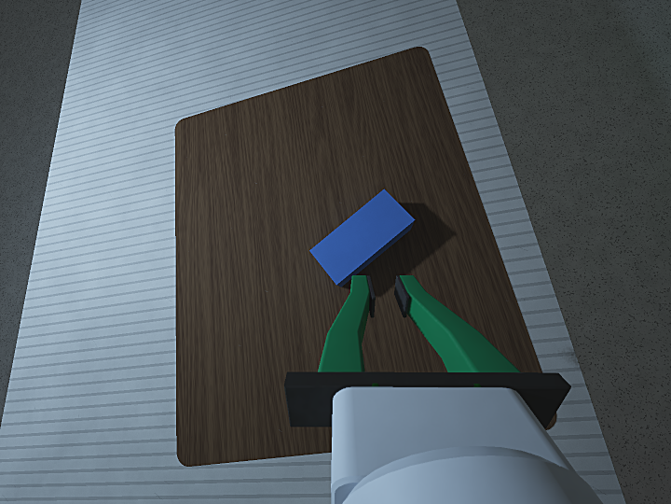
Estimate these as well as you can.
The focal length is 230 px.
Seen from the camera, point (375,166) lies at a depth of 313 millimetres.
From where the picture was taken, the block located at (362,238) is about 257 millimetres away.
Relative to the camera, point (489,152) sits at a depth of 291 millimetres.
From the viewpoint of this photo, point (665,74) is 981 millimetres away.
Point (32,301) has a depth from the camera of 362 millimetres.
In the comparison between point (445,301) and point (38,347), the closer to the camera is point (445,301).
